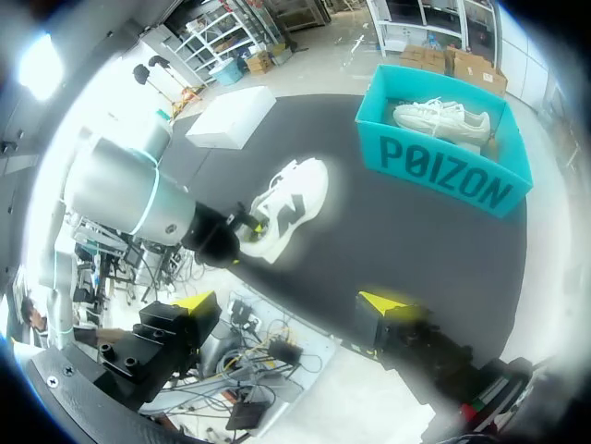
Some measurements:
I'm trying to figure out if the teal shoebox at 442,177 or the surface at 233,87 is closer to the camera. Which? Answer in a sentence.
Of the surface at 233,87 and the teal shoebox at 442,177, the one nearer the lens is the teal shoebox at 442,177.
how far away is the surface at 233,87 from the white box at 230,116
Answer in a sentence.
The Euclidean distance from the white box at 230,116 to the surface at 233,87 measures 131.7 inches.
What's the distance from my viewpoint to the white box at 230,116? Answer in a sentence.
The white box at 230,116 lies at roughly 25.5 inches from the camera.
Camera-to-surface at 396,85 range? Answer in a sentence.
The range from the camera to the surface at 396,85 is 15.8 inches.
Can you measure the surface at 362,124 to the surface at 275,379? Answer in a sentence.
Measured in 3D, the distance from the surface at 362,124 to the surface at 275,379 is 46.6 inches.
Where along the depth axis is the surface at 237,100, counting from the camera? Answer in a sentence.
The image puts the surface at 237,100 at a depth of 26.9 inches.
Tell me how far it is between the teal shoebox at 442,177 and the surface at 237,100. Answer in a sentence.
The actual distance between the teal shoebox at 442,177 and the surface at 237,100 is close to 30.8 inches.
Is the surface at 275,379 in excess of 62 inches from the lens? Write 1 for yes and 0 for no.
0
